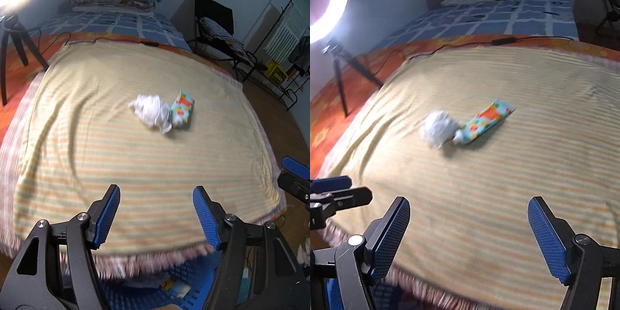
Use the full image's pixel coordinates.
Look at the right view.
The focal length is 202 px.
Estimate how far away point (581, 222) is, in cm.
18.9
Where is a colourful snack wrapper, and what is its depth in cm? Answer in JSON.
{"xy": [485, 124], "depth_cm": 29.5}
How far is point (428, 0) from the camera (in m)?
1.166
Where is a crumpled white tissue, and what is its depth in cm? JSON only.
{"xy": [439, 127], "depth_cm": 28.2}
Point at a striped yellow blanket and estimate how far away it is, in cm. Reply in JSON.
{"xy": [539, 158], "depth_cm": 25.3}
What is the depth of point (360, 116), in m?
0.417
